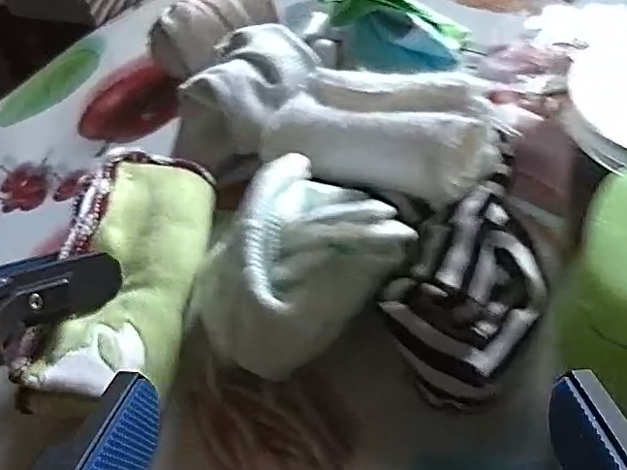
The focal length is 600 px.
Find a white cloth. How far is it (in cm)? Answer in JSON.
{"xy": [305, 253], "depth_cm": 17.6}
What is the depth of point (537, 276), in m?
0.178
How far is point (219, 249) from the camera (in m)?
0.182
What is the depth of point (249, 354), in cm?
17.6
